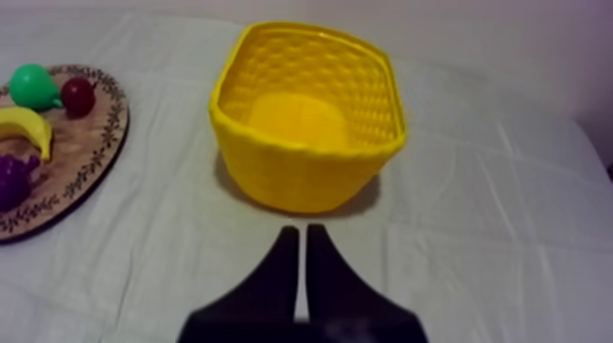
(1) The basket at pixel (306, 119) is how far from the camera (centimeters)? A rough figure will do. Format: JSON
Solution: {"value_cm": 45}
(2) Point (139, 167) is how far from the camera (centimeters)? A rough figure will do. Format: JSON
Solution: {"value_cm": 35}
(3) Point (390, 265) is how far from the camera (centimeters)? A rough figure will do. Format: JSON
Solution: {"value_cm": 34}
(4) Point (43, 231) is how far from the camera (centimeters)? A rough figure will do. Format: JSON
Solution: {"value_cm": 28}
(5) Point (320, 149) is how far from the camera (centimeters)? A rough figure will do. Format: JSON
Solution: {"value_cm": 27}
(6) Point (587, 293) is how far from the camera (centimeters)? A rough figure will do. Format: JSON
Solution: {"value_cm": 36}
